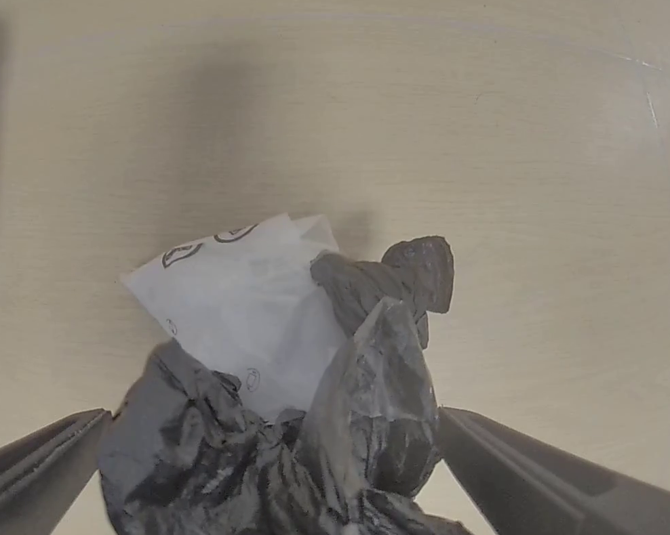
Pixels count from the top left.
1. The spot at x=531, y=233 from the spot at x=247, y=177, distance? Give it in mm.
187mm
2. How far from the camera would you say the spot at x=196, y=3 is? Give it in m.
0.204m
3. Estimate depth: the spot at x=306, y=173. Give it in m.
0.207m
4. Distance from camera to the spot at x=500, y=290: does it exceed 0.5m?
No
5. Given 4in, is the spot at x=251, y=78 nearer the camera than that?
No
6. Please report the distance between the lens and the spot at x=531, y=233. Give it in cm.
22.4cm
